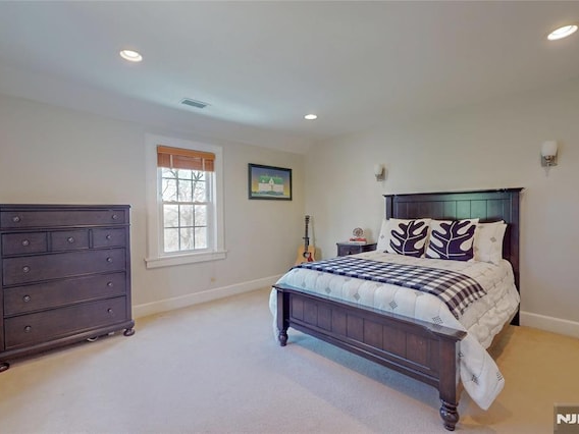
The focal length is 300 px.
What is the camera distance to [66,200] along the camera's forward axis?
10.1ft

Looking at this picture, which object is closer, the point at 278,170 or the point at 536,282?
the point at 536,282

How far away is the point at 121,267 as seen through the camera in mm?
3030

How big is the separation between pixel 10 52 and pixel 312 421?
3.42 m

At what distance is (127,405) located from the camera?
6.38 ft

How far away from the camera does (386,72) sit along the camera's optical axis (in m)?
2.68

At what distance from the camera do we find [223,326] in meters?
3.26

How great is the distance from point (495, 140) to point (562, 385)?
2460mm

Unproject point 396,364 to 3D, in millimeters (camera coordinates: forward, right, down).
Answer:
(2061, 738, 1019)

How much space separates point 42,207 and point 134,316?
1.61m

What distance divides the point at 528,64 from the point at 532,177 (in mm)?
1179

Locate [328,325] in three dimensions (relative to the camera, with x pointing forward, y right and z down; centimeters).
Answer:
(252, 33, 92)

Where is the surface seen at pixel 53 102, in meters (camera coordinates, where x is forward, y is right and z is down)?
(2.97, -2.33, -1.13)

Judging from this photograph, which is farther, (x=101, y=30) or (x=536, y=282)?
(x=536, y=282)

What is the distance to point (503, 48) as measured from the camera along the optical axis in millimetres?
2278

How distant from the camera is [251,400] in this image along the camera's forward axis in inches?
78.1

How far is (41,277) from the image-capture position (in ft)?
8.44

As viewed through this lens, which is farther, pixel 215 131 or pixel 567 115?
pixel 215 131

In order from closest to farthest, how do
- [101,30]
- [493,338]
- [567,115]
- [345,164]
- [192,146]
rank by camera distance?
[101,30], [493,338], [567,115], [192,146], [345,164]

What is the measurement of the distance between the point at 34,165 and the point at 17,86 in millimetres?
709

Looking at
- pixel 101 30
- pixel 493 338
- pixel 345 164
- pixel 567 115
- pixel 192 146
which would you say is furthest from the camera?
pixel 345 164

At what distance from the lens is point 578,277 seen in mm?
2898

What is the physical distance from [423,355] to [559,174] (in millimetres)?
2496
